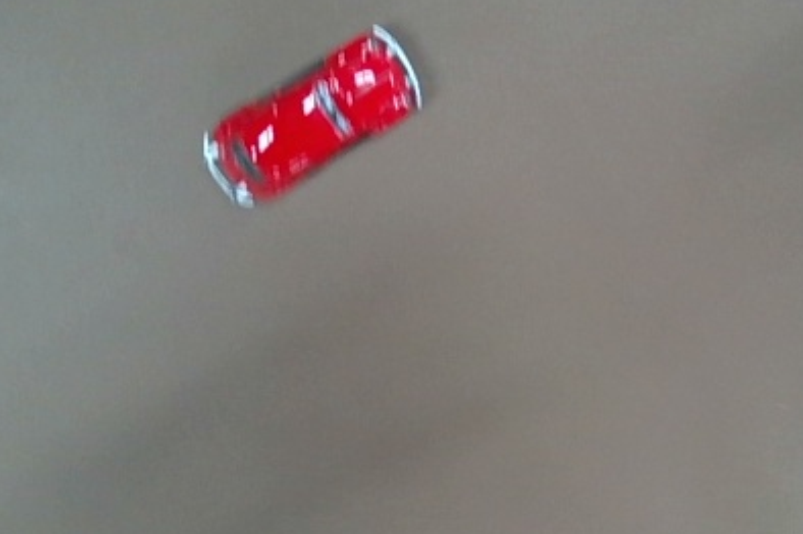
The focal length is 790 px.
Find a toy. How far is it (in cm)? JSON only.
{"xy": [312, 119], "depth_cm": 40.5}
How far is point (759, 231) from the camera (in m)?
0.464
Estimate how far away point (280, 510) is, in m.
0.511
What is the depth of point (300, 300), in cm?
45.4
